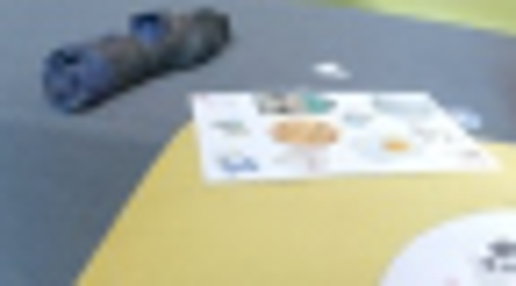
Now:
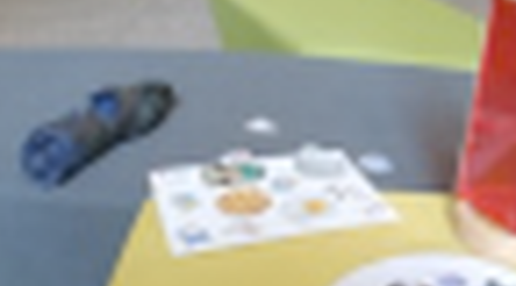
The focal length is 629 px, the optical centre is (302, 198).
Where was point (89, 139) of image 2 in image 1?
[125, 64]
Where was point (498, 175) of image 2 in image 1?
out of view
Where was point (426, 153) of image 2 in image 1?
out of view
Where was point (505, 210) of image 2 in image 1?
out of view
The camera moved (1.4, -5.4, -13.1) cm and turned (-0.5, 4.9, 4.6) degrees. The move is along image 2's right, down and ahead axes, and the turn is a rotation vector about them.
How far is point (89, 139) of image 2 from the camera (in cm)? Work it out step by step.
Same point in image 1: (125, 64)
Lens distortion: too large to triangulate
Depth ≈ 71.3 cm
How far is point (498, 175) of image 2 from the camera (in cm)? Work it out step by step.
Same point in image 1: out of view, so can't triangulate
Depth ≈ 53.2 cm
